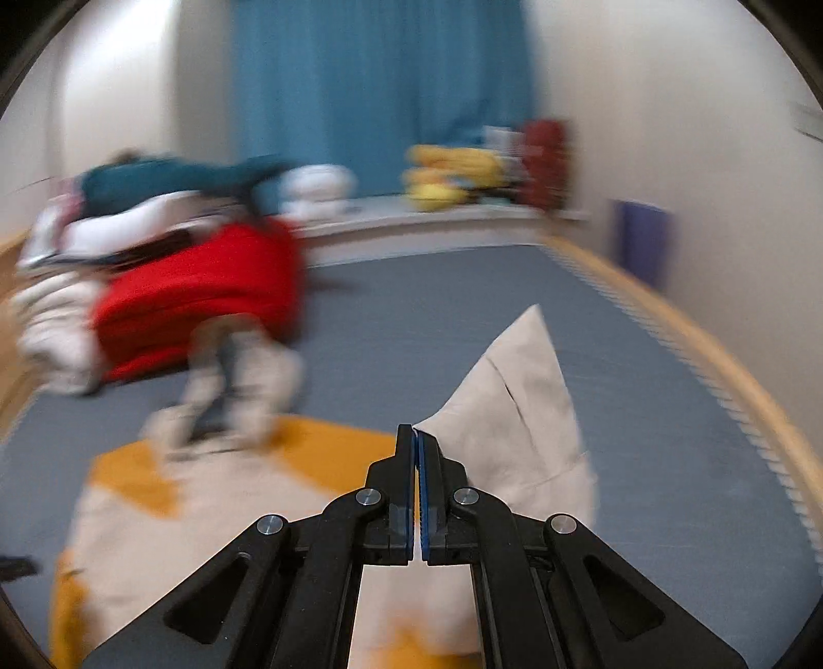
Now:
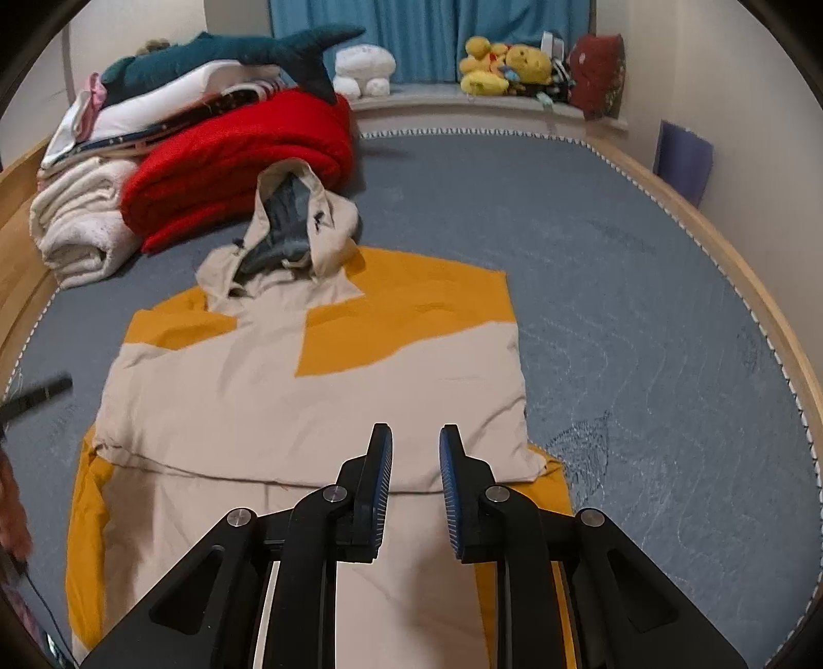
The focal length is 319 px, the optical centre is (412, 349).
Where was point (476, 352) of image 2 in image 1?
hidden
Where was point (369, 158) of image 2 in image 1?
[320, 293]
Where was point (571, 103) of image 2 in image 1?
[523, 203]
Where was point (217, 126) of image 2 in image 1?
[165, 269]
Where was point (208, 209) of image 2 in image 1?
[164, 352]
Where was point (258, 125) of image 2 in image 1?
[201, 273]
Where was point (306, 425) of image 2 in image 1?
hidden
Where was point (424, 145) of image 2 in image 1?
[375, 274]
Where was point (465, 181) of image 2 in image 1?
[410, 320]
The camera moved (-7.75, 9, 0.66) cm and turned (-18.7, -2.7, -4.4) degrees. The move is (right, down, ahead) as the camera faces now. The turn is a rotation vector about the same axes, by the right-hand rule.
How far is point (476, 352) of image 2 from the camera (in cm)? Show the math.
Same point in image 1: hidden, so can't triangulate
Depth ≈ 30.9 cm
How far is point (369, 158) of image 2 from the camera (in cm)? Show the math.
Same point in image 1: (320, 293)
Lens distortion: too large to triangulate
Depth ≈ 77.1 cm
